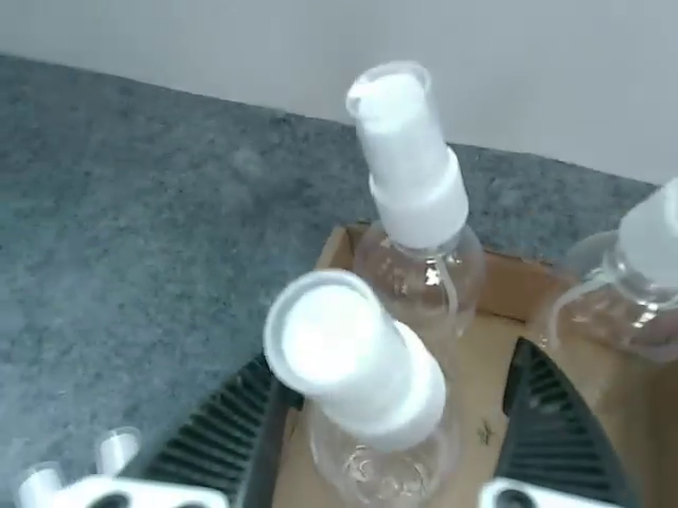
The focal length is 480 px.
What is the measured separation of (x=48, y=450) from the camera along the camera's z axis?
0.205m

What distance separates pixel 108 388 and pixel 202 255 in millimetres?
79

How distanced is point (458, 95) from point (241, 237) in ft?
0.483

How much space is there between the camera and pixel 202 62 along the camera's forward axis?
32.1 cm

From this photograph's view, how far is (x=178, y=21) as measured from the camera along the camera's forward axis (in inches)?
11.95

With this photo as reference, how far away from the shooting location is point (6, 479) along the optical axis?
0.651 ft

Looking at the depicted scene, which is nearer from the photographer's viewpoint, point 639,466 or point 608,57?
point 639,466

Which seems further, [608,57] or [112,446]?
[608,57]

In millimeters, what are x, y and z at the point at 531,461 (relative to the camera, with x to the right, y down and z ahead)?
(31, 35, 82)

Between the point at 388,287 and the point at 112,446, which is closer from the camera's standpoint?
the point at 388,287

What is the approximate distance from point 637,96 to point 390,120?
201mm

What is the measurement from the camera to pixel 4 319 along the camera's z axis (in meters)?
0.244

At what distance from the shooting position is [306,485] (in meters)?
0.190

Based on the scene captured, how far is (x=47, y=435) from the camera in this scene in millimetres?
208

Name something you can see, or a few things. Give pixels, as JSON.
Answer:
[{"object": "capped bottle", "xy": [371, 456]}]

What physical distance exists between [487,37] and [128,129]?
23.4cm

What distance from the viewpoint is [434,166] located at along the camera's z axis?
0.353ft

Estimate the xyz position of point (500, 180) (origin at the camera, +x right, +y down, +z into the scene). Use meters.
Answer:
(0.087, -0.043, 0.276)
